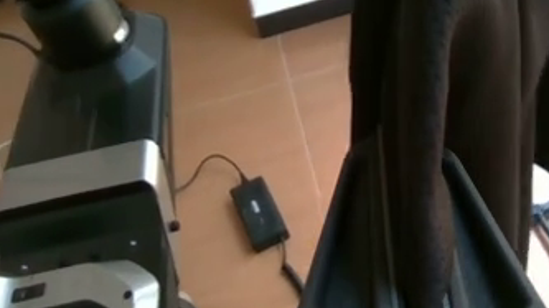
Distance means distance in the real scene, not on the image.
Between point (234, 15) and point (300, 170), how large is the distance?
0.870 metres

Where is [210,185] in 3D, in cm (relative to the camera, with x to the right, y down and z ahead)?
(-18.0, 9.4, 160.7)

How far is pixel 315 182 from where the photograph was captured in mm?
1491

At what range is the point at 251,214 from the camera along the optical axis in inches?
56.68

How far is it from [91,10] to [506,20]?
51.1 centimetres

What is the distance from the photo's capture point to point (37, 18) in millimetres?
555

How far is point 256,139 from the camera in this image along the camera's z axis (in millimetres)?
1669

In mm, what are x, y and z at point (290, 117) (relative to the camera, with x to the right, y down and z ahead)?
(59, -112, 1687)

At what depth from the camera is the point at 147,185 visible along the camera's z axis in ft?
1.586

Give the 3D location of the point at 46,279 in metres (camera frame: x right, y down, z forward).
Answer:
(-0.178, 0.101, 0.450)

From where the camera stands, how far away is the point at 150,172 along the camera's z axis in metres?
0.490

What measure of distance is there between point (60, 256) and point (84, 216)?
0.125 ft

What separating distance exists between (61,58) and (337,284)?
21.56 inches

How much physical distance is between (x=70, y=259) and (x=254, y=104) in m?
1.334

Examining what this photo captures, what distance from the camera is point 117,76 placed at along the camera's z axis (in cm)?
57.7

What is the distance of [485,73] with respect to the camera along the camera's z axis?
119mm

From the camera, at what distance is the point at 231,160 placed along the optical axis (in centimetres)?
164.5
